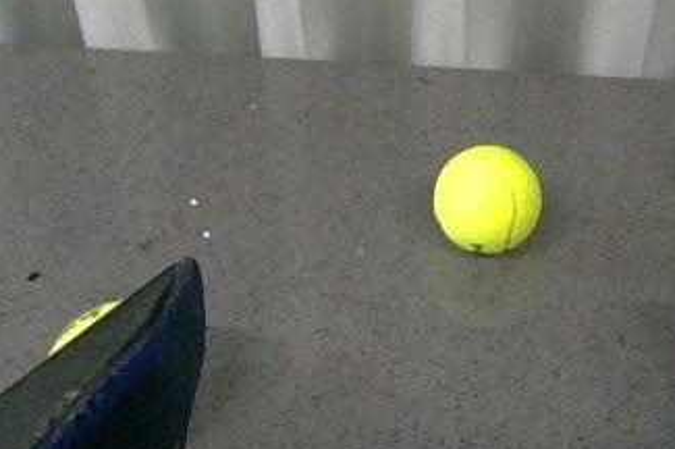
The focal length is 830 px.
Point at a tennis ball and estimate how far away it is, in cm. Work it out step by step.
Position in the image: (487, 192)
Edge pixels: (488, 146), (488, 254)
Apparent size = 254 - 146 = 108 px
Actual size ≈ 6.6 cm
Distance = focal length × actual size / apparent size = 830 × 6.6 / 108 = 50.7 cm
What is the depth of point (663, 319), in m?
0.491
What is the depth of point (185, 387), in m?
0.095
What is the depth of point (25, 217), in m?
0.542
